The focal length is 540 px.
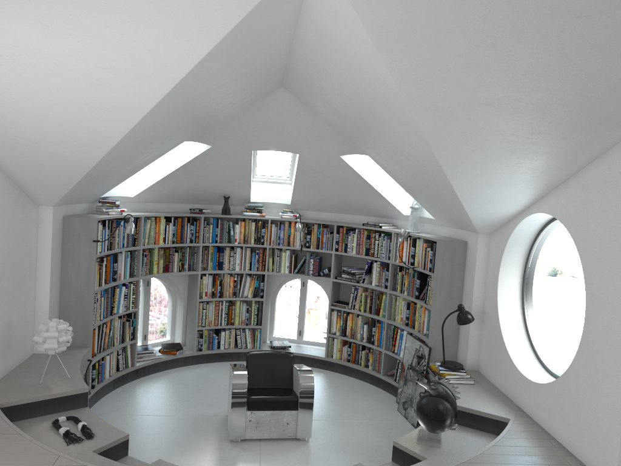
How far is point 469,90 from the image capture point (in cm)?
319

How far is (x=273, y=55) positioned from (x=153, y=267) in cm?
384

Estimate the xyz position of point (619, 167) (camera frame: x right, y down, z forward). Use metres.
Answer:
(2.14, -0.34, 3.72)

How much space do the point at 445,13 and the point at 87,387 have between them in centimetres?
409

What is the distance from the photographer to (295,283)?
31.7 metres

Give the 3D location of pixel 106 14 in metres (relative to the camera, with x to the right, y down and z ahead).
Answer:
(-1.01, -1.00, 2.65)

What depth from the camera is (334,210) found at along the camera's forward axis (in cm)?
764

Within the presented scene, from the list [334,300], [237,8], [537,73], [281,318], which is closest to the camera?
[237,8]

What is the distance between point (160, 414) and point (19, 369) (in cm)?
152

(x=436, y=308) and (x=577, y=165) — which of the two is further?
(x=436, y=308)

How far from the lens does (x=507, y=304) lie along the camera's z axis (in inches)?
214

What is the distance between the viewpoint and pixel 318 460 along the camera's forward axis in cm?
503

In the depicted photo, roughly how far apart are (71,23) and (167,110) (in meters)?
1.08

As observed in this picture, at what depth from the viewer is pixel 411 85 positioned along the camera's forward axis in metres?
3.15

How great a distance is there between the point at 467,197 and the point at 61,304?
13.8 feet

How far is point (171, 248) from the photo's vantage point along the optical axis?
7000mm

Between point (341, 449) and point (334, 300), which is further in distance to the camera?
point (334, 300)

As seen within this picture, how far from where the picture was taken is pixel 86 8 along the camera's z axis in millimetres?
2616

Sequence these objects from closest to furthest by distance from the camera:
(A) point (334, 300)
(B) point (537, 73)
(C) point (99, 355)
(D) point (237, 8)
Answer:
(D) point (237, 8) < (B) point (537, 73) < (C) point (99, 355) < (A) point (334, 300)

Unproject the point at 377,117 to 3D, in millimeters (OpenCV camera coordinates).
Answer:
(513, -761, 4118)

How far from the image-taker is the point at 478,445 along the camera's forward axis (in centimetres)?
444

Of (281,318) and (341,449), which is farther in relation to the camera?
(281,318)

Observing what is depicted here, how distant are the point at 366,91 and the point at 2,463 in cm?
335
